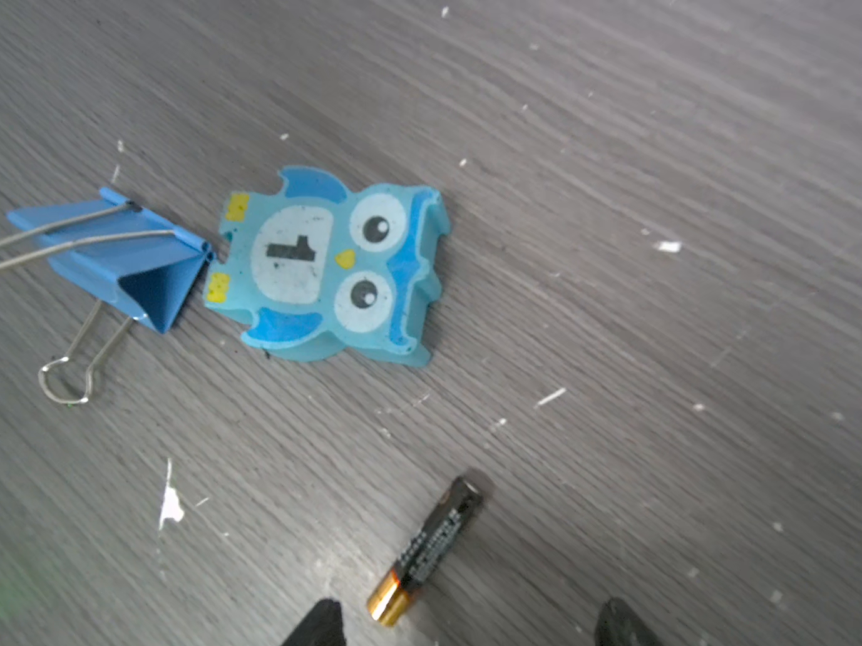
Seen from the reverse side of a transparent slide of this photo, which side of the battery located at (459, 504) is the blue binder clip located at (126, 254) on: right or left? right
Which way, leftward or rightward in the camera's view, must the blue owl toy be slid to knock into the battery located at (459, 504)? rightward
If someone viewed this photo upside down, would the battery located at (459, 504) look higher than the blue binder clip to them? yes
In this photo, which way should my eyes move to go from the blue owl toy to the blue binder clip, right or left? left
